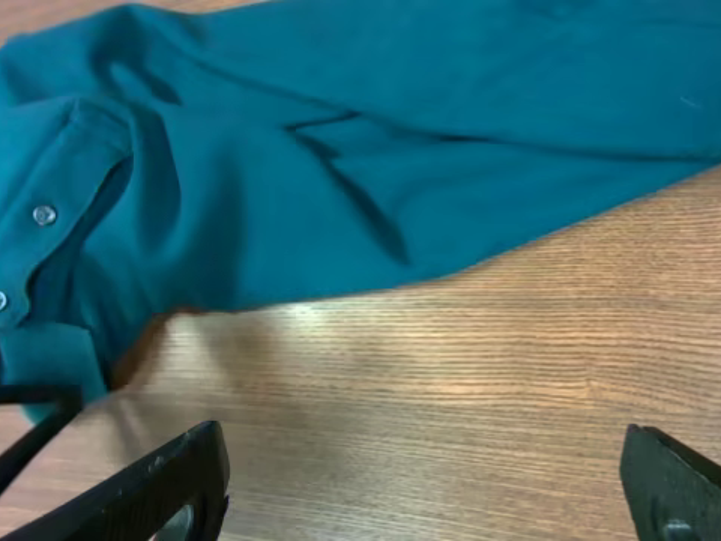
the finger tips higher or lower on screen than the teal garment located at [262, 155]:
lower
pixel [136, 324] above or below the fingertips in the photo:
above
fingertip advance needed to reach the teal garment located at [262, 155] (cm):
21.2
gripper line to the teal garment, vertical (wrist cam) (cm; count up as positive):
+1.4
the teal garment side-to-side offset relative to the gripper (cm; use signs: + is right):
-10.2
